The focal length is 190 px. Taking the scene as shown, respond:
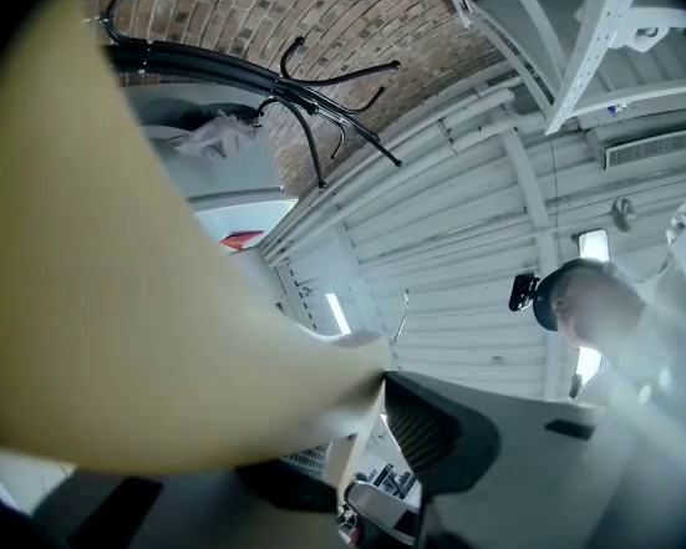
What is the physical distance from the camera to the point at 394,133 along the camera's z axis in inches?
48.34

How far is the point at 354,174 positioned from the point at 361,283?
1.299 meters

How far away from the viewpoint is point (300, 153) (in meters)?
1.267

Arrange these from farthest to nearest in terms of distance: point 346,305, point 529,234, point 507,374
1. point 346,305
2. point 507,374
3. point 529,234

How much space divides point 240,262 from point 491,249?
3.668m

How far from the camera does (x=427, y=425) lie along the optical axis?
0.059 metres

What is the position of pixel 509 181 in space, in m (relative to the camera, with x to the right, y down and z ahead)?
(1.260, -0.735, 1.039)

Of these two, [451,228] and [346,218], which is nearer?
[451,228]

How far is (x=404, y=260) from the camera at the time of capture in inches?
76.43

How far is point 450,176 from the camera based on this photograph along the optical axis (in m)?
1.347

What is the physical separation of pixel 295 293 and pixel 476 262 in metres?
3.218

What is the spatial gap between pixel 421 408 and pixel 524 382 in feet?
8.227

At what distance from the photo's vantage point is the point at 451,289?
65.90 inches

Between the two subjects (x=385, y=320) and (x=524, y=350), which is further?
(x=385, y=320)

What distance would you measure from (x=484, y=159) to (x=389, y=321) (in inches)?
81.19

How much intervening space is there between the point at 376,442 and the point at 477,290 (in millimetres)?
3837

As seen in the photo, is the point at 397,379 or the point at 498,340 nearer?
the point at 397,379

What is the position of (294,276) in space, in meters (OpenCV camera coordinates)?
(-0.959, 0.048, 3.674)

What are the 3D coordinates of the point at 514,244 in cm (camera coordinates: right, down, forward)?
(137.8, -25.2, 115.9)

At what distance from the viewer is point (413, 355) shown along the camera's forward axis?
227.9cm

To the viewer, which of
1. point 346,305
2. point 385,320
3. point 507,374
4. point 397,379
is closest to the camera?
point 397,379

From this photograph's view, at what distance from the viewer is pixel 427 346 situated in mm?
2084

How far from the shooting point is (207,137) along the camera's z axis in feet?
0.926
